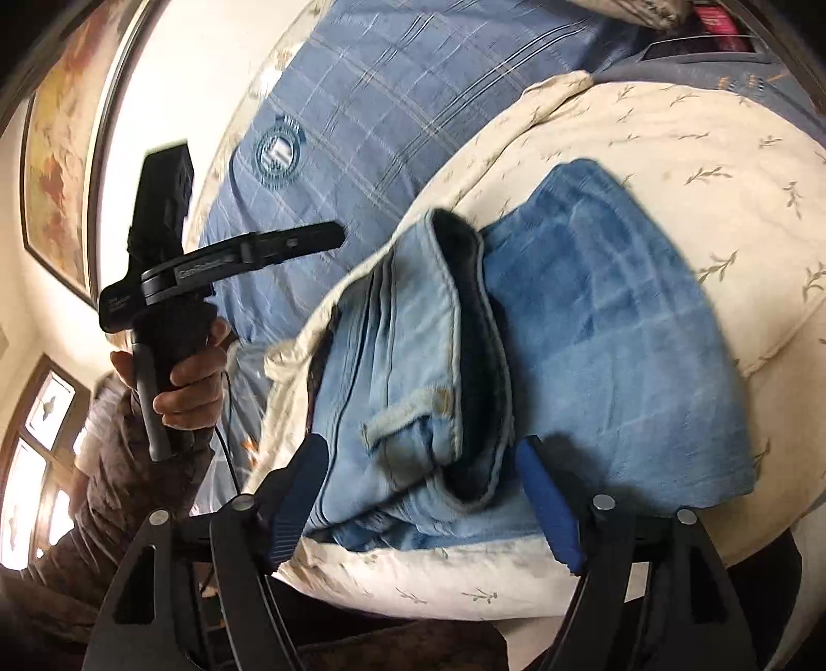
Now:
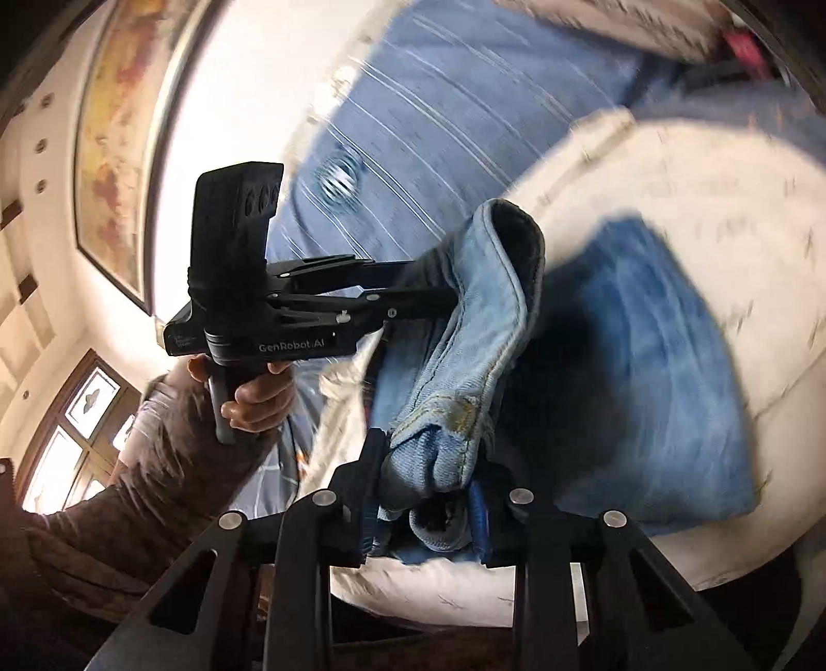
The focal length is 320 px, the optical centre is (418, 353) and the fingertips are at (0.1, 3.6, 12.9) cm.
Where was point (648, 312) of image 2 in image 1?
[611, 261]
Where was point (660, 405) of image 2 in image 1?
[631, 367]
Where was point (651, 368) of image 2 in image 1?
[618, 323]
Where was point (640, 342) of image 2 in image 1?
[604, 293]
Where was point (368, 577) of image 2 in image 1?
[325, 570]
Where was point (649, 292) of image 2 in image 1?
[611, 239]
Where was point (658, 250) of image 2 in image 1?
[621, 197]
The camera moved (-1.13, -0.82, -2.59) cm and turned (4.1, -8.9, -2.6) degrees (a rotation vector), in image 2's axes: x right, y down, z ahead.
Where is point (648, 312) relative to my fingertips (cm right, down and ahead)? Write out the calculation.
Match in image 1: (611, 261)
Lens distortion: too large to triangulate
Estimated depth ≈ 13.2 cm
Right of the camera ≈ 11.9 cm
Down from the camera ≈ -2.1 cm
Offset = (right, down, depth) − fingertips = (11.9, -2.1, 13.2) − (0.1, 3.6, 12.9) = (11.8, -5.7, 0.3) cm
Between the fingers? no
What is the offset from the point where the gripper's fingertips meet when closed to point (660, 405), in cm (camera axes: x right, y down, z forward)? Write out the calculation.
Match in image 1: (631, 367)
Lens distortion: too large to triangulate
Estimated depth ≈ 11.2 cm
Right of the camera ≈ 10.9 cm
Down from the camera ≈ 2.4 cm
Offset = (right, down, depth) − fingertips = (10.9, 2.4, 11.2) − (0.1, 3.6, 12.9) = (10.8, -1.2, -1.7) cm
Between the fingers? no
